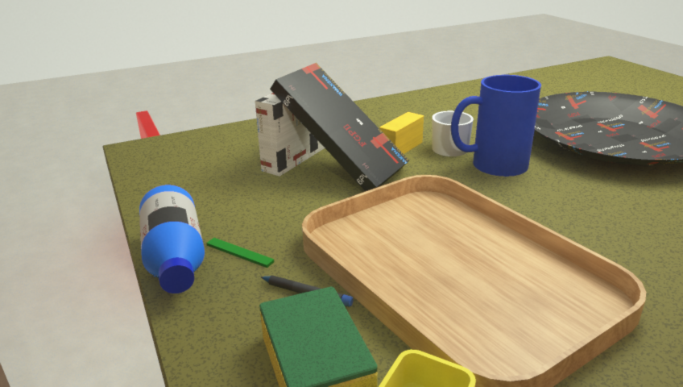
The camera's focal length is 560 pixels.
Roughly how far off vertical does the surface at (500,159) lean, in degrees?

0

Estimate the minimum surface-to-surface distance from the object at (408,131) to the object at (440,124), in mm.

16

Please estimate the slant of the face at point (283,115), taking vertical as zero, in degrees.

0

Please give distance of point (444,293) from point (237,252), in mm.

214

